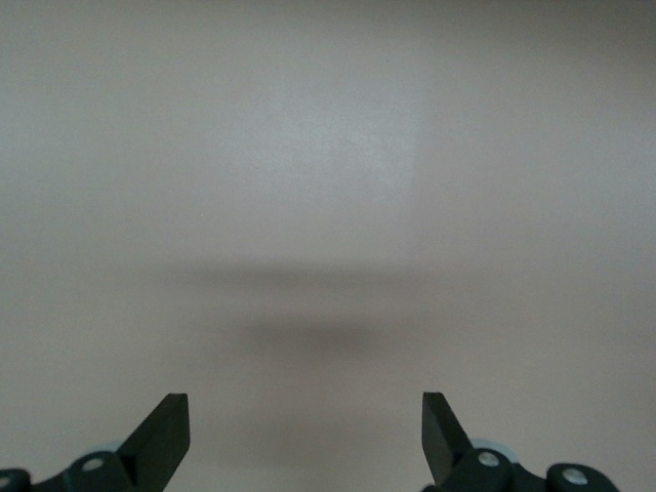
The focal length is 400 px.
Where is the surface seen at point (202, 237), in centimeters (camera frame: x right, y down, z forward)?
(-16.9, -1.7, 52.2)

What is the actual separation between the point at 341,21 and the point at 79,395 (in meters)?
0.61

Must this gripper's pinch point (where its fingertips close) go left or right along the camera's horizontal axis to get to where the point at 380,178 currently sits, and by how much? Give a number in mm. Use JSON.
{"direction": "right", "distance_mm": 75}

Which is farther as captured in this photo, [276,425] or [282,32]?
[276,425]

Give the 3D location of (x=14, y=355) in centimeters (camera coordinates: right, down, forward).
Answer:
(-43.0, 14.2, 53.6)

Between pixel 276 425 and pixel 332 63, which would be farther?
pixel 276 425

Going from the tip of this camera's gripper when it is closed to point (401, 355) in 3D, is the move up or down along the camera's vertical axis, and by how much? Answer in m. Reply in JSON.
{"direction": "down", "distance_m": 0.083}

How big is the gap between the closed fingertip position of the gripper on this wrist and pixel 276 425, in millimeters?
440

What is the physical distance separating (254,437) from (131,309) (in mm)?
247

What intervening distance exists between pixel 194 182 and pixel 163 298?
161 mm

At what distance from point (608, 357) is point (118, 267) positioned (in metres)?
0.69

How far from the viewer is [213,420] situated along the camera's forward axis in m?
0.56

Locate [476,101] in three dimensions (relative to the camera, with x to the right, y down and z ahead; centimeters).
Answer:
(18.6, -19.1, 50.8)

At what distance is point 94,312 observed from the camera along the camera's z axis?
532 mm

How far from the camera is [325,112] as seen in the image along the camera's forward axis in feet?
1.66

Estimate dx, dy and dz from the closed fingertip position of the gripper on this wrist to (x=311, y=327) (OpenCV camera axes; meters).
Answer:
(-0.017, 0.043, 0.377)

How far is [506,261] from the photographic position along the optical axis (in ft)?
1.76

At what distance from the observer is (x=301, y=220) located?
20.57 inches

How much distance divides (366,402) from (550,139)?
1.418ft

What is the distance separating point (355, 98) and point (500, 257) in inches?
11.24

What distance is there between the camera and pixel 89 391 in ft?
1.79

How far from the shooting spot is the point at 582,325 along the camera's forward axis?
551 millimetres

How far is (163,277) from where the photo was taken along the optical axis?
0.53 m

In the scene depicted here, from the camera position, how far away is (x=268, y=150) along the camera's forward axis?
50.9 centimetres

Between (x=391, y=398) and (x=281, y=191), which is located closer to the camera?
(x=281, y=191)
